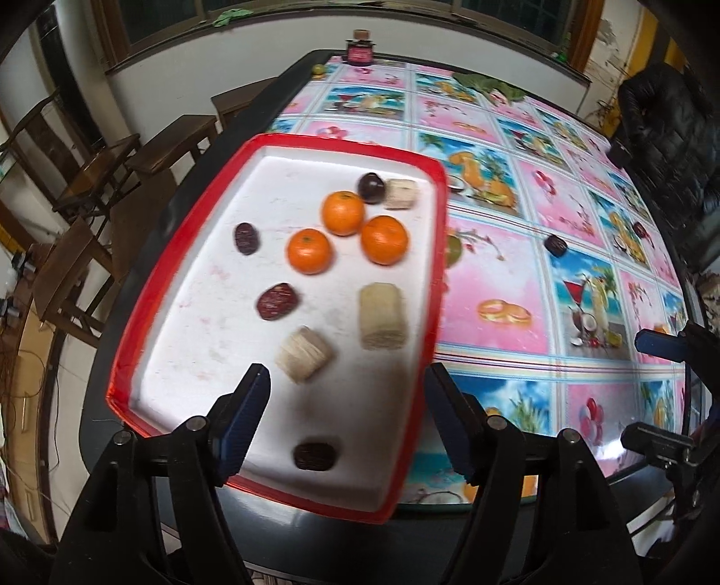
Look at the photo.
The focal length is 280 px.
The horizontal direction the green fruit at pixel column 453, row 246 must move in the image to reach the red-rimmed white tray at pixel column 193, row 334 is left.
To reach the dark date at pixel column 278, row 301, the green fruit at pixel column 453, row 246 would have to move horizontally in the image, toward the left.
